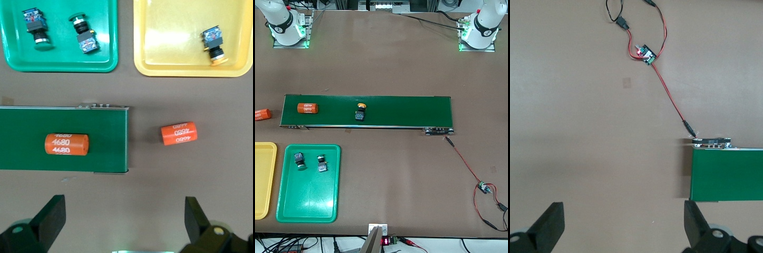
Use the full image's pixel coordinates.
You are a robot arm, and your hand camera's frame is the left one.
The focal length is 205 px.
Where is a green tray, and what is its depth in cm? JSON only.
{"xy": [60, 63], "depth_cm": 47.2}
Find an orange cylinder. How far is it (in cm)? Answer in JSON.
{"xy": [66, 144], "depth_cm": 43.5}
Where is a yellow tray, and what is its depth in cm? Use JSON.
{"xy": [181, 52], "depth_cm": 47.0}
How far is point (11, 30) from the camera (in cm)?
45.0
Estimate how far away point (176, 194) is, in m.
0.58
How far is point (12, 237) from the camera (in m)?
0.10
